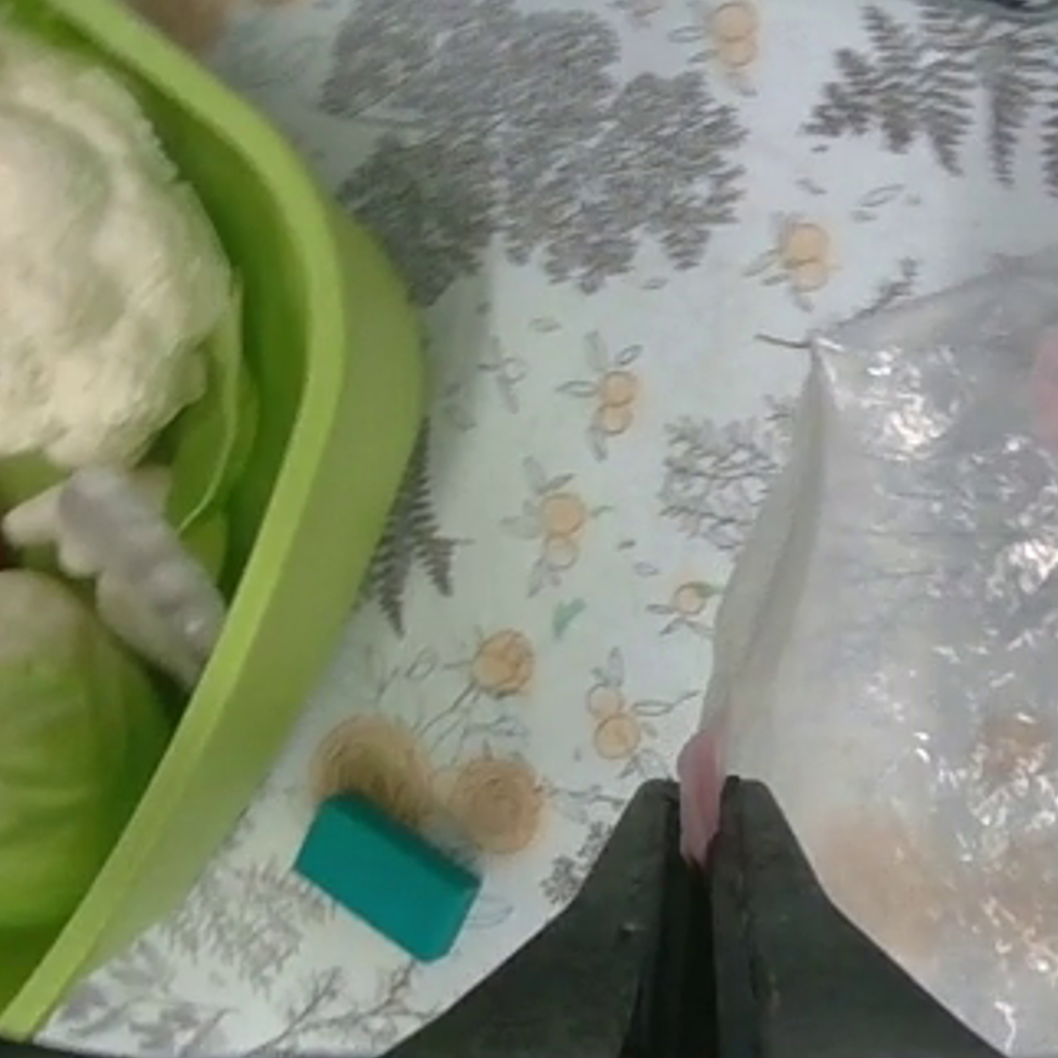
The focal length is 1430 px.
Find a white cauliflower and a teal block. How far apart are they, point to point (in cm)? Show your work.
White cauliflower: at (18, 261), depth ≈ 34.0 cm
Teal block: at (366, 855), depth ≈ 39.4 cm
Offset in the image plane ≈ 16.7 cm
Depth offset = 39.4 − 34.0 = 5.4 cm
Distance = √(offset in the image plane² + depth offset²) = √(16.7² + 5.4²) = 17.6 cm
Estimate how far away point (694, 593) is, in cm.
36.8
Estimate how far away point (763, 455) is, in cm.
36.0
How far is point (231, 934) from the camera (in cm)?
42.7
